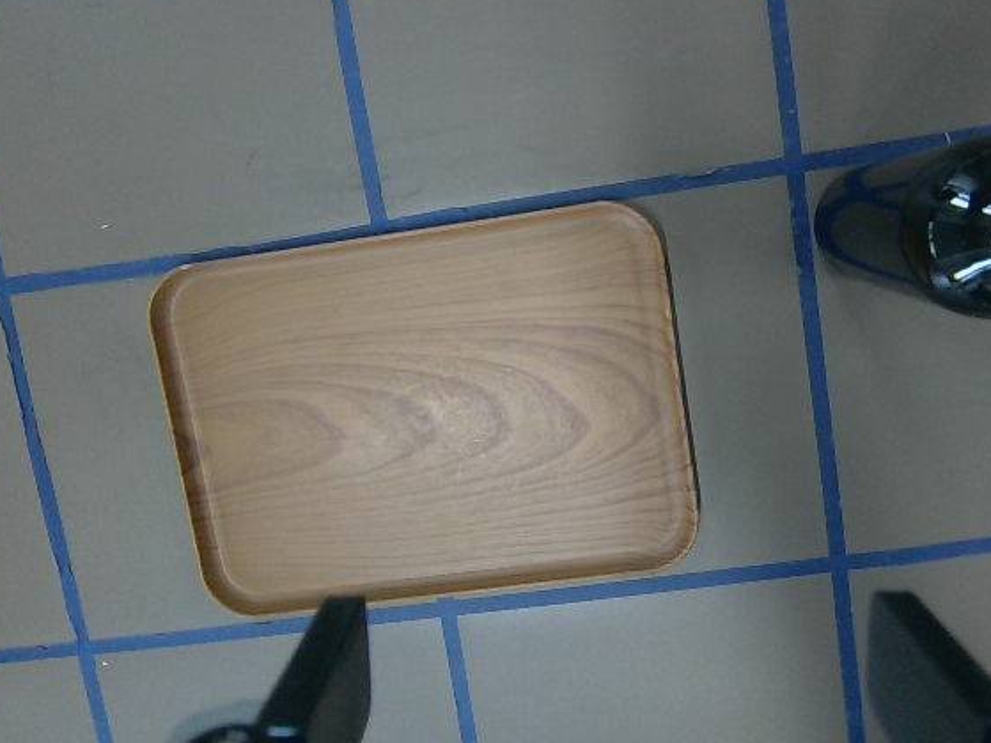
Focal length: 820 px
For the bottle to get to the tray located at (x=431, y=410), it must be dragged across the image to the left.
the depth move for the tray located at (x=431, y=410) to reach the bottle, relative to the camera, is closer
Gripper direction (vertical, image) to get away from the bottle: down.
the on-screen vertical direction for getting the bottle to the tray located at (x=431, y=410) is down
